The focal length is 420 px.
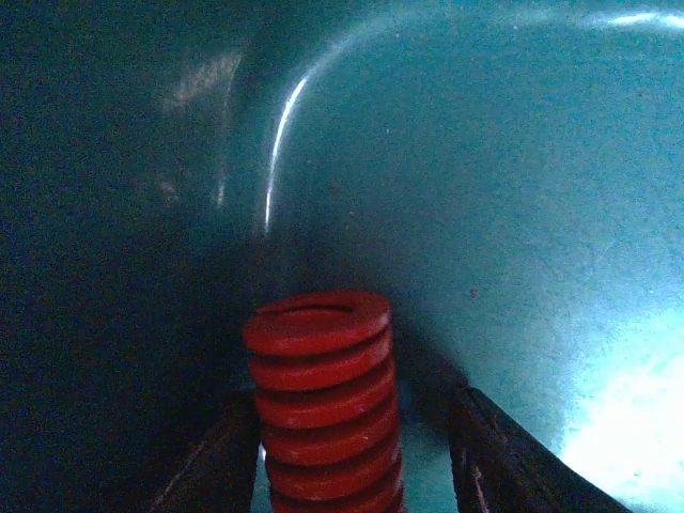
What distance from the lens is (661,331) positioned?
81mm

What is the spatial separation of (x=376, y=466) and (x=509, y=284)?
0.146ft

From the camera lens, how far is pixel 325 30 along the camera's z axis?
0.081 meters

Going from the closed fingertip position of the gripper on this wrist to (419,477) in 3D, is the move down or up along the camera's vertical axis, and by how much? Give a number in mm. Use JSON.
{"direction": "down", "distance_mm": 19}

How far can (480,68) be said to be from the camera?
80 mm

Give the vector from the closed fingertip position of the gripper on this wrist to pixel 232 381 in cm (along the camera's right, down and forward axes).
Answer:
(-2.9, -0.5, 0.5)

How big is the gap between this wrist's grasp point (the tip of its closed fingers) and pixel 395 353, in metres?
0.016

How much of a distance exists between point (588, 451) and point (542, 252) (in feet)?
0.148

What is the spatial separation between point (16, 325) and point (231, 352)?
0.045 metres

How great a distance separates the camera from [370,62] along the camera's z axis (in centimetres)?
8.4

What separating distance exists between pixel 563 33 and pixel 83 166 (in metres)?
0.086

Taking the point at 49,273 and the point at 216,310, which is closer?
the point at 49,273

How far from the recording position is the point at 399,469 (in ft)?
0.268

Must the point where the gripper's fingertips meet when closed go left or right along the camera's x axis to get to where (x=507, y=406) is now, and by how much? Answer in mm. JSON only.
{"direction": "right", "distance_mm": 34}

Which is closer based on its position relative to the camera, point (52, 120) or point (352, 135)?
point (52, 120)

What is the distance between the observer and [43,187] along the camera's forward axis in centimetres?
6.2

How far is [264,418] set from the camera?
0.077 m

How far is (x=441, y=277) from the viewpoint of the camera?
0.295 ft

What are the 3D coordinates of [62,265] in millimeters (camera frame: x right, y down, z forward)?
(-47, 1, 67)

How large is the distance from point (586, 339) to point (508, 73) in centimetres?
5.5

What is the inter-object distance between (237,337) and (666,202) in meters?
0.094

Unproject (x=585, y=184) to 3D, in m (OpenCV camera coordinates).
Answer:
(0.045, -0.015, 0.079)

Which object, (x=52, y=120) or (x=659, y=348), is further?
(x=659, y=348)

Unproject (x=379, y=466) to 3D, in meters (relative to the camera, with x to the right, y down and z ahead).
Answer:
(0.006, 0.038, 0.077)

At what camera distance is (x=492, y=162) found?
8.3cm
